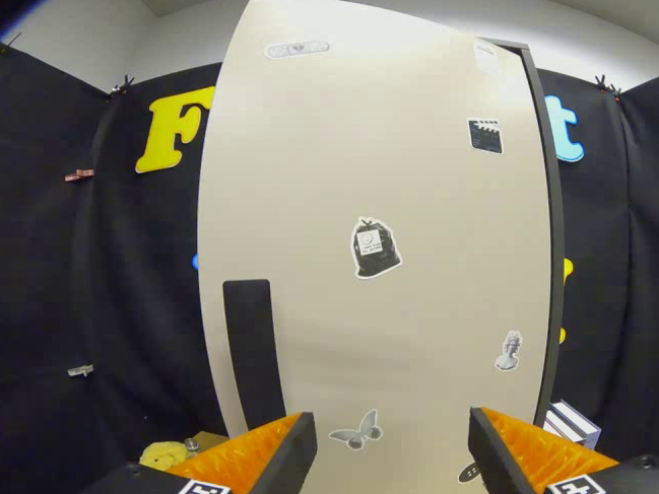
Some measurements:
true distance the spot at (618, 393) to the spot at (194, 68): 1786 mm
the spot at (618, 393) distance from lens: 634 mm
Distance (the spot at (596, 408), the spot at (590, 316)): 385 mm
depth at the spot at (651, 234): 624 mm
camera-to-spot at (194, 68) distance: 856 mm
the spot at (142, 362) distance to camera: 820 mm
